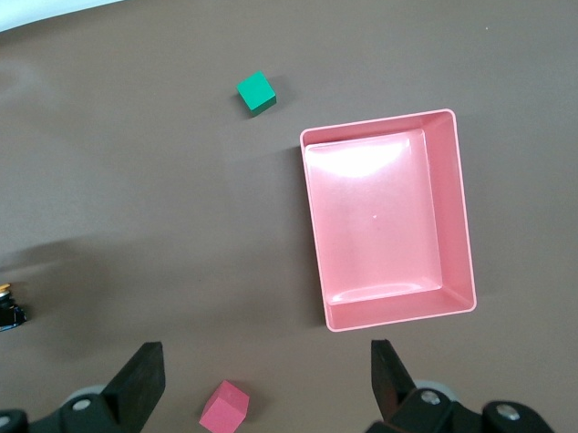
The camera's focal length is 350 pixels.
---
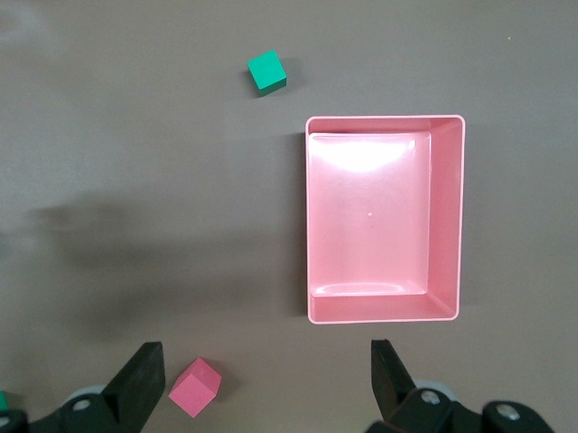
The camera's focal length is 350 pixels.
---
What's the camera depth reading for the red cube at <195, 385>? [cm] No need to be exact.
approximately 61 centimeters
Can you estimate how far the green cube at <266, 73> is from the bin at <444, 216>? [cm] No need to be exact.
approximately 38 centimeters
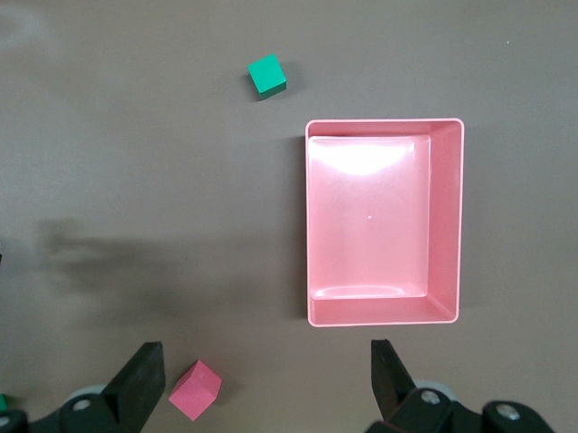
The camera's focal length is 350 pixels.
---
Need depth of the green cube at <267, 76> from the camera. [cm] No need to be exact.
approximately 57 centimeters
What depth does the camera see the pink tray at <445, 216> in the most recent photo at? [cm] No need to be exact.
approximately 59 centimeters
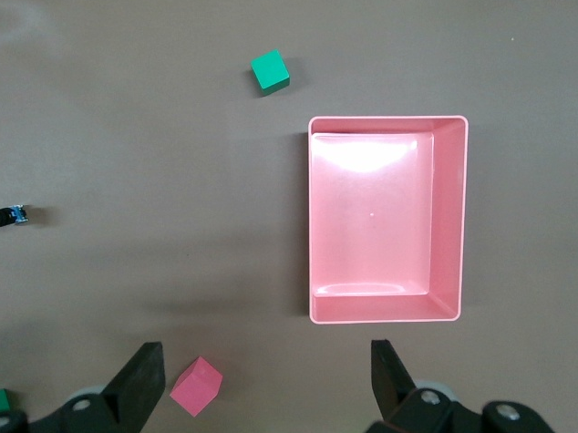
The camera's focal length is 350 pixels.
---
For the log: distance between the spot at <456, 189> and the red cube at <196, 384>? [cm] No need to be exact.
approximately 55 centimeters
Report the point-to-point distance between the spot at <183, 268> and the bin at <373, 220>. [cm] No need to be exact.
approximately 36 centimeters
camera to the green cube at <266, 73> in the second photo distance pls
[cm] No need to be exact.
approximately 57 centimeters
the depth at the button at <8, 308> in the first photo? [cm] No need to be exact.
approximately 63 centimeters
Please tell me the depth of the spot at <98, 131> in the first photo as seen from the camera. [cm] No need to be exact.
approximately 64 centimeters
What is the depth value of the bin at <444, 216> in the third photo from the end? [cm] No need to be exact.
approximately 59 centimeters
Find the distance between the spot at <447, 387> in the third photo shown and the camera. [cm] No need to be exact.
approximately 68 centimeters
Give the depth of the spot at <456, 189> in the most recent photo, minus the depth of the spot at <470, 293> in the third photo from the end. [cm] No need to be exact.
-10 centimeters
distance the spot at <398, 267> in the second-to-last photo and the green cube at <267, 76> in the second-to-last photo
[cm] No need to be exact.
approximately 41 centimeters
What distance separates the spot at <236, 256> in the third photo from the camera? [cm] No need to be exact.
approximately 65 centimeters
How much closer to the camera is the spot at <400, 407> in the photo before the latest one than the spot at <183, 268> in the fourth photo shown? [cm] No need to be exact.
55 centimeters
